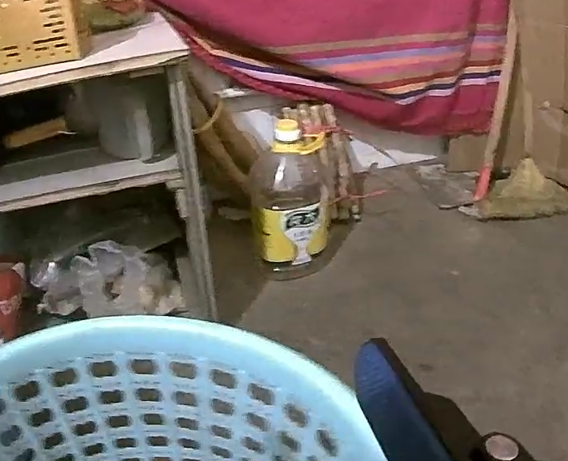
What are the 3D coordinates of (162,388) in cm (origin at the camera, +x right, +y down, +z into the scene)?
(-6.8, 9.4, 27.0)

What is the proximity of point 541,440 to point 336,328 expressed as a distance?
46.6cm

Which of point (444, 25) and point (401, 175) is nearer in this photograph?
point (444, 25)

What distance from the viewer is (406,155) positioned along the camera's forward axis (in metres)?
1.42

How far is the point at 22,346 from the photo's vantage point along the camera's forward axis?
0.23m

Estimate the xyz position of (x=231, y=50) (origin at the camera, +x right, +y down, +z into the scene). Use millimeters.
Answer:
(-104, -398, 1024)

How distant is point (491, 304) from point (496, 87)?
65.9cm

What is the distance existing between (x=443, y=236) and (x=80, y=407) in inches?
42.51

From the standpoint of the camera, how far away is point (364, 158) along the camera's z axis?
1.37 metres

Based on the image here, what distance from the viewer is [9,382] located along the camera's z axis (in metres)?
0.23

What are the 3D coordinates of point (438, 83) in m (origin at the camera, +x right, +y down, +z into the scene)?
(0.427, -0.379, 1.222)

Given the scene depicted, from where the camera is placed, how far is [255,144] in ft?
3.62

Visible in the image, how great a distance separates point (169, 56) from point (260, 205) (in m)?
0.45

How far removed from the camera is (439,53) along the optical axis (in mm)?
1169

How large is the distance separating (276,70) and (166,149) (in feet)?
1.46

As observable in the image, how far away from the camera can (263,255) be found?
3.416 ft

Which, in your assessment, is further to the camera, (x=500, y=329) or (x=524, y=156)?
(x=524, y=156)

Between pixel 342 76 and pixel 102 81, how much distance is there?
0.61 meters

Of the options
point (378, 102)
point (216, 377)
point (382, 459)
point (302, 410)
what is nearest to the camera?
point (382, 459)

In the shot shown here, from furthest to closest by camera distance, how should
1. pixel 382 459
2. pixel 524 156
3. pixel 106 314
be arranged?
pixel 524 156
pixel 106 314
pixel 382 459

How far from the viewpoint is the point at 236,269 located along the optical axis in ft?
3.59

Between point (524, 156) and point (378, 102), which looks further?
point (524, 156)

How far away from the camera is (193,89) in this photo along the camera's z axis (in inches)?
36.19
